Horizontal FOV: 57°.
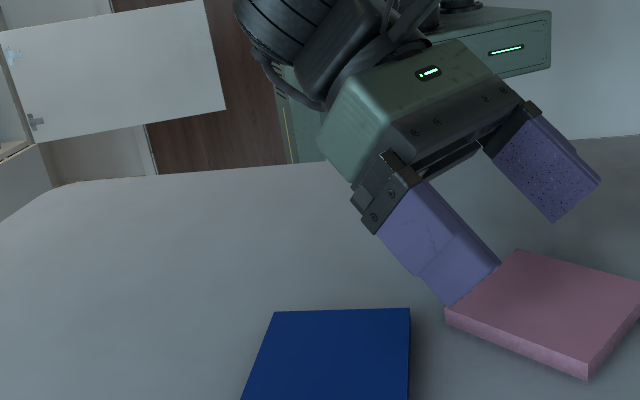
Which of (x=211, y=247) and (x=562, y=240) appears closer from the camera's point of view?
(x=562, y=240)

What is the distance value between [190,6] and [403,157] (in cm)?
176.9

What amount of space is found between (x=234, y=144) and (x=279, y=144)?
0.670ft

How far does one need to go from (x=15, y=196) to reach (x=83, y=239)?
5.176 feet

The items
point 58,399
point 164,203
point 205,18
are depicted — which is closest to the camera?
point 58,399

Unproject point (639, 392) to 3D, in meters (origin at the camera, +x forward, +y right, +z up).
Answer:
(0.250, 0.137, -0.082)

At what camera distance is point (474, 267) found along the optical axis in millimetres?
256

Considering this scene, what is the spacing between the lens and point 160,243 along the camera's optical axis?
1.501 ft

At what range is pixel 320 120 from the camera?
3.560ft

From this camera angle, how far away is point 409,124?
0.916ft

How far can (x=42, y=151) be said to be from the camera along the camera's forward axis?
2.69 meters

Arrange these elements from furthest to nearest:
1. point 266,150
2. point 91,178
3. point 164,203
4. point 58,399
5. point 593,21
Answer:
point 91,178
point 266,150
point 593,21
point 164,203
point 58,399

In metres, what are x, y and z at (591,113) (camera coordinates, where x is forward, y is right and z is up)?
(2.285, 1.063, 0.339)

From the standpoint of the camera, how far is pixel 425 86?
0.30m

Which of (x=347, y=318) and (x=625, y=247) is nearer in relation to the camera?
(x=347, y=318)

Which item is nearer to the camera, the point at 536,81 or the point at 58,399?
the point at 58,399

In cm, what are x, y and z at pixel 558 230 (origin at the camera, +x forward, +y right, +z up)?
(38.6, 15.8, -2.0)

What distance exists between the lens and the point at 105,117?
6.447ft

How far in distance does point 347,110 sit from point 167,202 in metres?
0.29

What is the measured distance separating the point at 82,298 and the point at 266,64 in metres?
0.20

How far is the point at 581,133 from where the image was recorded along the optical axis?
7.622ft

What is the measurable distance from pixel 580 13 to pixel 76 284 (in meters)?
2.20

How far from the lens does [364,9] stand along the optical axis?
1.008ft
